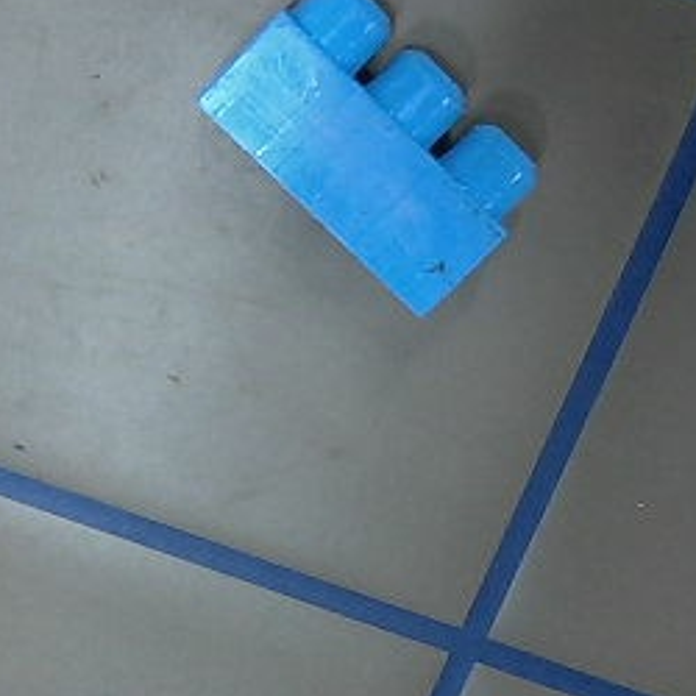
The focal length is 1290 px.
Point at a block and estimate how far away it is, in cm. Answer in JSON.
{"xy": [346, 143], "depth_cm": 38.4}
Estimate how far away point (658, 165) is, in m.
0.421
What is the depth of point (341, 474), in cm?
44.0
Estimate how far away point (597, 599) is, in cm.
45.6
